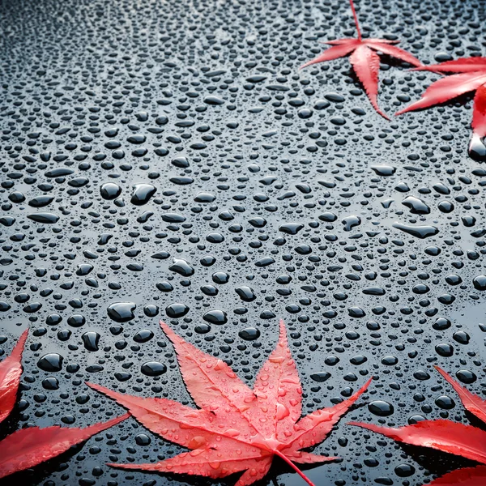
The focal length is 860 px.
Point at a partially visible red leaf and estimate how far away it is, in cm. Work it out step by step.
Location: (182, 422)
Edges: (87, 383), (249, 440)
Apparent size = √((249 - 87)² + (440 - 383)²) = 172 px
True size ≈ 4.2 cm
Distance = focal length × true size / apparent size = 860 × 4.2 / 172 = 21.0 cm
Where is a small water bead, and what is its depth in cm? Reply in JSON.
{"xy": [121, 311], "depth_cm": 24.2}
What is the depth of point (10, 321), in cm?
24.1
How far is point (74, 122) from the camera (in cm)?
29.2
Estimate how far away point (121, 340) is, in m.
0.236
